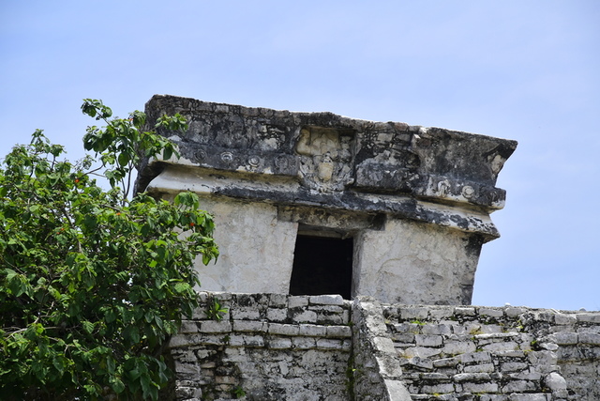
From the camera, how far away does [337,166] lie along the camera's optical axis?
21.8 meters

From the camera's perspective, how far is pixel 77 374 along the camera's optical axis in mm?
14234

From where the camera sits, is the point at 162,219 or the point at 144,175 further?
the point at 144,175

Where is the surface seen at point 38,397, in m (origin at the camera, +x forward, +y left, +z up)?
(15.63, 2.10, -1.58)

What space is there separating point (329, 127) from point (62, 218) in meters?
6.41

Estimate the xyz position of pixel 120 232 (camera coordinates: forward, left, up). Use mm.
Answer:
(14969, 1382, -245)

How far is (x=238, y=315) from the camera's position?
54.0 feet

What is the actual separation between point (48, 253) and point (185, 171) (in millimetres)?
5795

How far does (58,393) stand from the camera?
15062mm

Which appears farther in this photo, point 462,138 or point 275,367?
point 462,138

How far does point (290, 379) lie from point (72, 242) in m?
2.31

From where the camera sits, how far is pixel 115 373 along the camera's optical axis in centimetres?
1426

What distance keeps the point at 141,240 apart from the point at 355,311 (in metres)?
2.29

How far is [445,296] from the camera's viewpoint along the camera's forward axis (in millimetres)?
21719

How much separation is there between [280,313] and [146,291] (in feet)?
6.47

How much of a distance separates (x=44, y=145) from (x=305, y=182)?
521 cm

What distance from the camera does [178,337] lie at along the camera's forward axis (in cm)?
1606

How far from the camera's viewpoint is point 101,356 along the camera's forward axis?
46.7ft

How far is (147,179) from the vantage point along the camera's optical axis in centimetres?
2189

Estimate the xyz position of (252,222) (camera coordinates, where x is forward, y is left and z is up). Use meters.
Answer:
(21.02, 0.51, -0.23)

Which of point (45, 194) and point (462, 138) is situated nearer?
point (45, 194)
